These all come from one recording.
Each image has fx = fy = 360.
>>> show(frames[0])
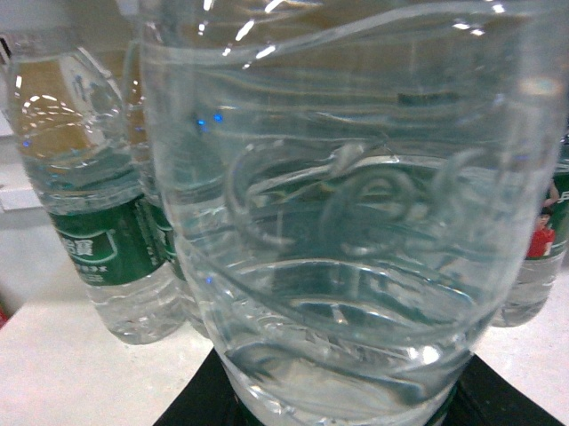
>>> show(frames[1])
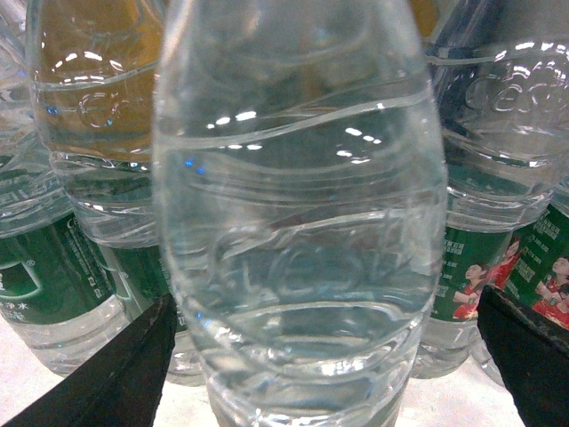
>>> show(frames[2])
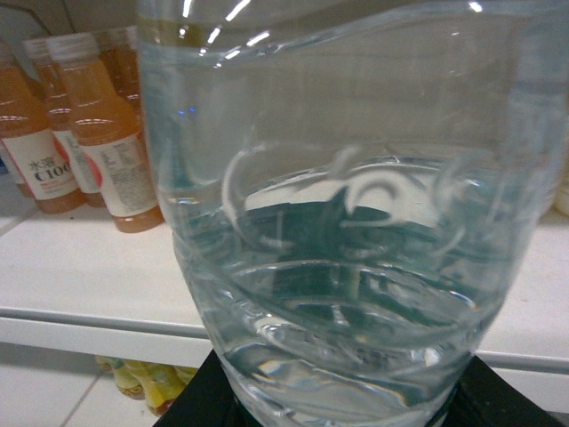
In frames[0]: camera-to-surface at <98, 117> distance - 0.192 metres.
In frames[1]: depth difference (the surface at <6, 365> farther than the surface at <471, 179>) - 0.097 metres.
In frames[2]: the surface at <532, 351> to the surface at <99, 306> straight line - 0.330 metres.
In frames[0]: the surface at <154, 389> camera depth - 0.234 metres.
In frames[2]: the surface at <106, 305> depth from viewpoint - 0.307 metres.
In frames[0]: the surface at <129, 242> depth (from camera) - 0.219 metres.
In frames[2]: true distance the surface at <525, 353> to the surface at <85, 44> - 0.421 metres.
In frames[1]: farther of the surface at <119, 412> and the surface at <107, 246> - The surface at <107, 246>.
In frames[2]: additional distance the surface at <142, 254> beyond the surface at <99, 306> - 0.056 metres.
